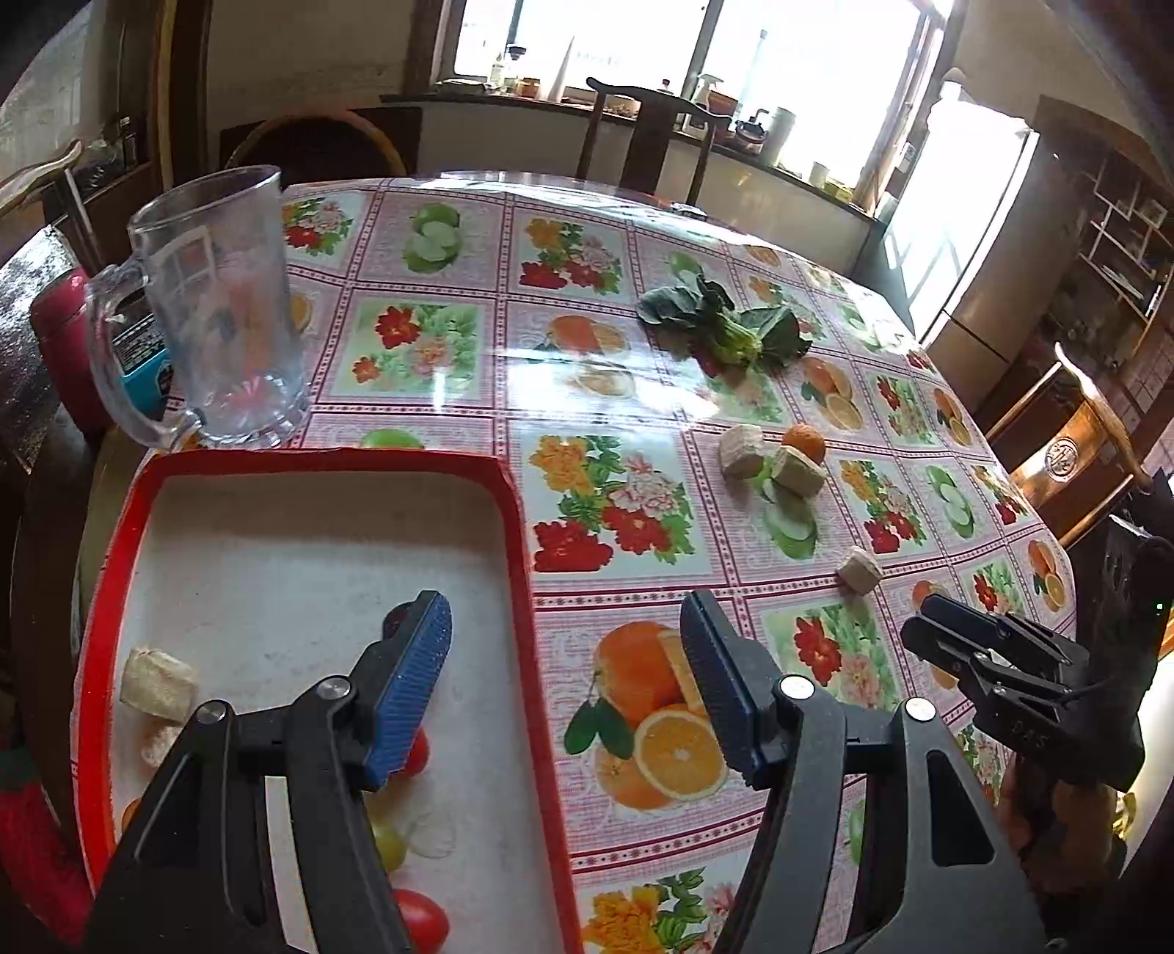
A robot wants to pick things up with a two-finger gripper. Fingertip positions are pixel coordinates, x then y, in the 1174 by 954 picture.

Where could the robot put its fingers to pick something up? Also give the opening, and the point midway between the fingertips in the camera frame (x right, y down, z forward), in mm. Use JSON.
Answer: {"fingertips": [[829, 561], [874, 594]], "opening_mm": 44, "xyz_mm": [188, 63, 246]}

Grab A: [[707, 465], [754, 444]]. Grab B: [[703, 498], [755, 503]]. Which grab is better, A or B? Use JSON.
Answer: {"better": "A", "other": "misses"}

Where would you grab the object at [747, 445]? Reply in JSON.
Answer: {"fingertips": [[714, 425], [760, 494]]}

